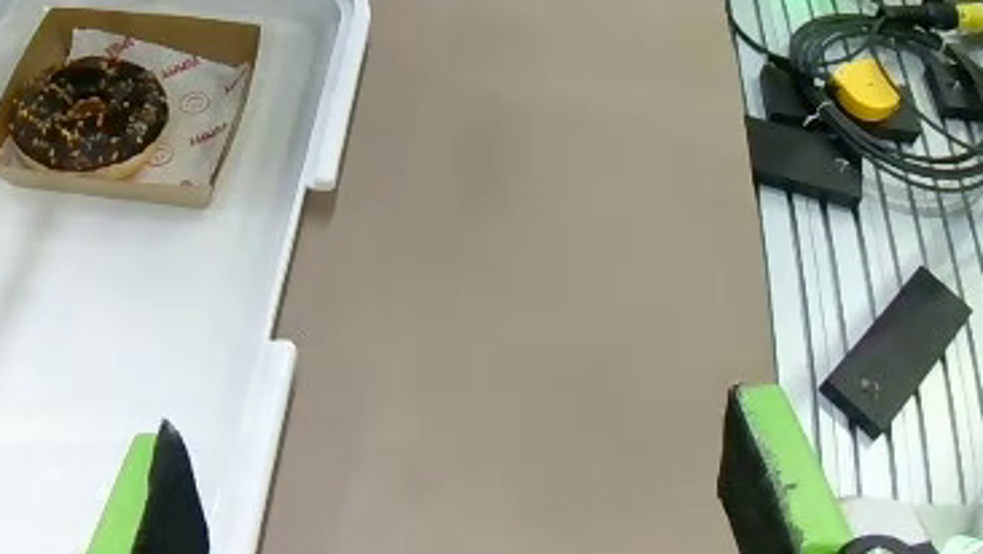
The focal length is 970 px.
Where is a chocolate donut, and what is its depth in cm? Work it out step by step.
Location: (89, 114)
Edges: (15, 107), (165, 122)
Span in the image = sqrt((165 - 15)**2 + (122 - 107)**2) = 151 px
Actual span ~ 9.0 cm
Distance = focal length * actual span / span in the image = 970 * 9.0 / 151 = 57.8 cm
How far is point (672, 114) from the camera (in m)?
0.603
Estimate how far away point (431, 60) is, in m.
0.628
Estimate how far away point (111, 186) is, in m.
0.521
